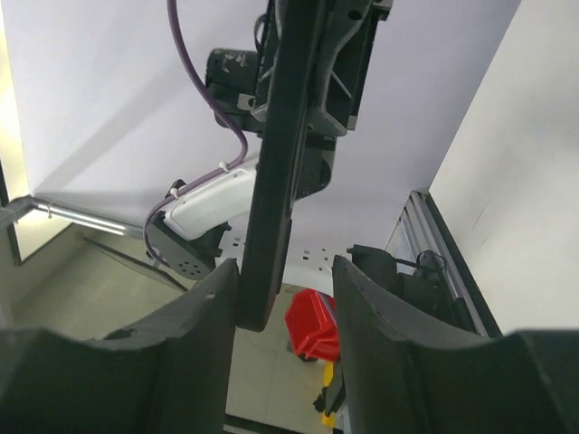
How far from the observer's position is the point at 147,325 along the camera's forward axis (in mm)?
79

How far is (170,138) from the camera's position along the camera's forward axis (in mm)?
777

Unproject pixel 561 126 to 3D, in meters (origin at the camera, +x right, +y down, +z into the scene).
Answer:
(0.289, -0.102, 0.373)

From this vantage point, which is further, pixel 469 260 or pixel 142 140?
pixel 142 140

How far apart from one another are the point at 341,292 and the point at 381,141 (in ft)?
2.07

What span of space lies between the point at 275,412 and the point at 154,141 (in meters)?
2.36

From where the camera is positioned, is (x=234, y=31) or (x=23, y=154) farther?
(x=23, y=154)

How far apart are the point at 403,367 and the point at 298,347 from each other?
0.92 meters

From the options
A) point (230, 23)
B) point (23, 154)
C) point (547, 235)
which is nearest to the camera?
point (547, 235)

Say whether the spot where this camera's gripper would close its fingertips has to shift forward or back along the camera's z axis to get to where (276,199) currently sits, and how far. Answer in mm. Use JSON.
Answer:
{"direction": "back", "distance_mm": 19}

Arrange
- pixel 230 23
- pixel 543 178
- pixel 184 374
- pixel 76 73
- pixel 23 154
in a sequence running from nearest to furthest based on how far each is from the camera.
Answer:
pixel 184 374 → pixel 543 178 → pixel 230 23 → pixel 76 73 → pixel 23 154

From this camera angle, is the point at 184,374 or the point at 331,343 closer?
the point at 184,374

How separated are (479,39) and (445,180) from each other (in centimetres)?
23.4

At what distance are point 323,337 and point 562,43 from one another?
0.71 meters

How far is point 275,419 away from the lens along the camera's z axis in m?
2.52

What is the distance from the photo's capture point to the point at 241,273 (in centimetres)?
13.3

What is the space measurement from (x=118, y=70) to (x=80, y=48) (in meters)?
0.08

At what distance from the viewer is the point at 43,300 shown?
2.60 meters

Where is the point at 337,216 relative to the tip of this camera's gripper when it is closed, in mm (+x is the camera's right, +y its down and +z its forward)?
(114, -30, 692)

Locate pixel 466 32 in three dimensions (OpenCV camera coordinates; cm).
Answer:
(28.5, -30.8, 56.7)

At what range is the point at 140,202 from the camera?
91.0cm

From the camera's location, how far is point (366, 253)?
20.54 inches

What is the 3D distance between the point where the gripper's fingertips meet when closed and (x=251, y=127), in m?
0.22

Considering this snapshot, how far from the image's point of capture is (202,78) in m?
0.69

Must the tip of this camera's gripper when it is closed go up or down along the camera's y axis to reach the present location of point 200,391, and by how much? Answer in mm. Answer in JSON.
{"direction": "down", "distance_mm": 23}

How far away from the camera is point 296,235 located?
2.945 ft

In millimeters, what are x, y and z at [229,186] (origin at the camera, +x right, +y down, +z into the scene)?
(-68, -39, 392)
